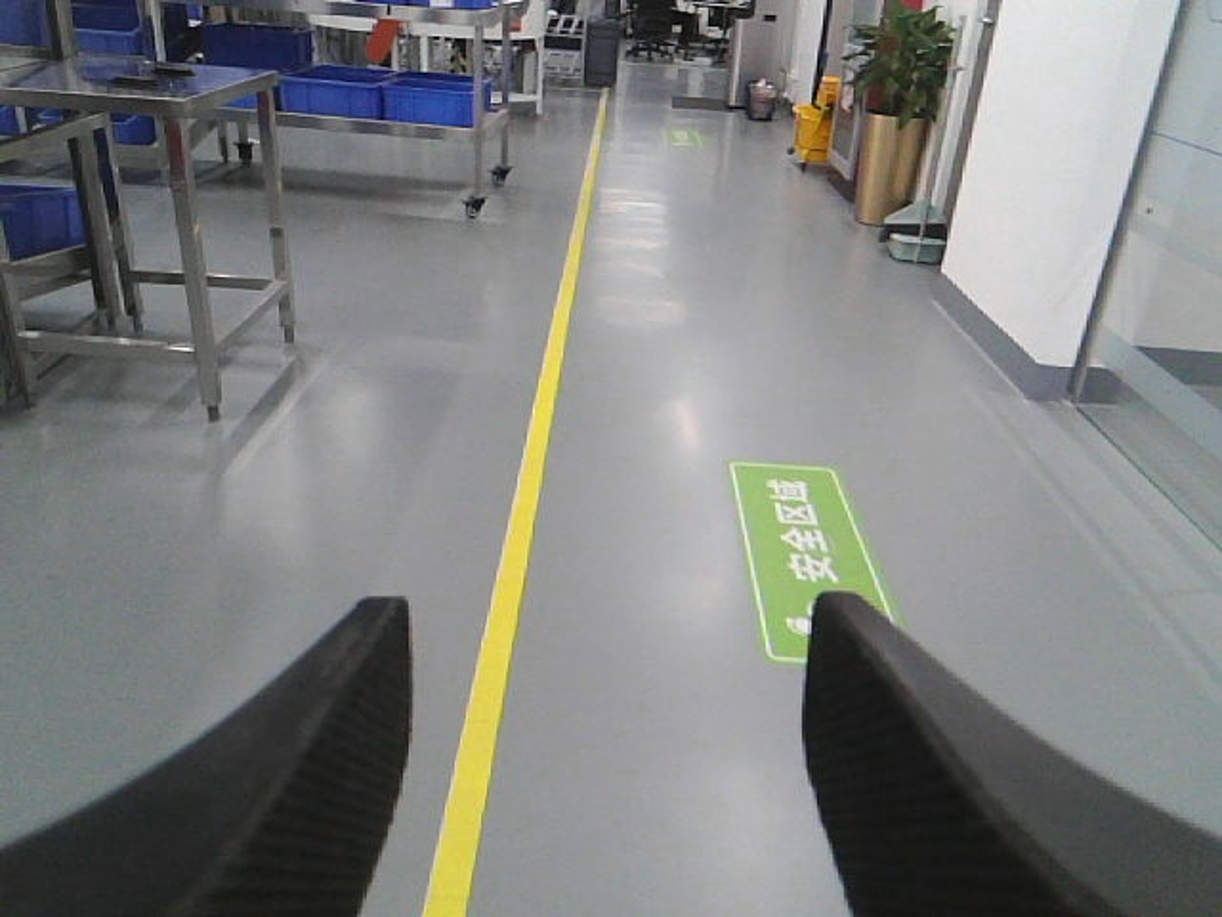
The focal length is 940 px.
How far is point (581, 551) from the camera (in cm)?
201.1
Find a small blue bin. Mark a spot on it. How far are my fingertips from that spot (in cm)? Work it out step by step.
Where the fingertips would meet: pixel (611, 665), depth ~ 12.0 cm
Small blue bin: pixel (41, 214), depth ~ 262.7 cm
Ahead = object depth - fingertip depth = 262.7 - 12.0 = 250.7 cm
Right of the fingertips ~ -157.6 cm
Down from the fingertips ~ -62.8 cm
Distance = sqrt(ahead**2 + right**2 + down**2) = sqrt(250.7**2 + (-157.6)**2 + (-62.8)**2) = 302.7 cm
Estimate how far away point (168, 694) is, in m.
1.543
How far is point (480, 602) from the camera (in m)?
1.827
